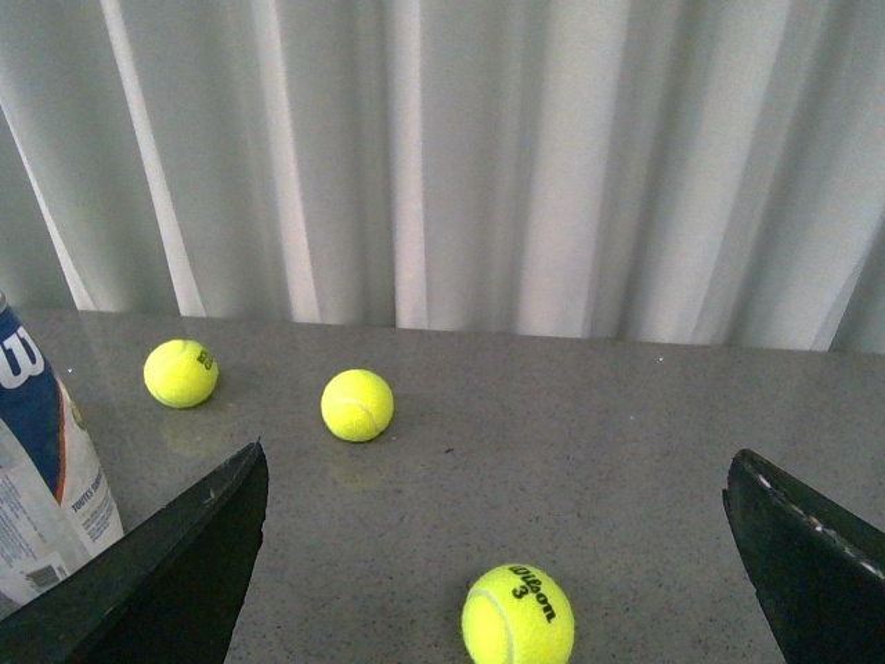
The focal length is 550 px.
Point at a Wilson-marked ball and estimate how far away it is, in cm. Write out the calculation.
Pixel: (517, 613)
Edges: (462, 614), (573, 614)
Size in pixels = 573 - 462 = 111 px
Real size ≈ 6.6 cm
Distance = focal length * real size / size in pixels = 550 * 6.6 / 111 = 32.7 cm
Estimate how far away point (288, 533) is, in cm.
43.3
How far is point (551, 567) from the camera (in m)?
0.409
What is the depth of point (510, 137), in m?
0.612
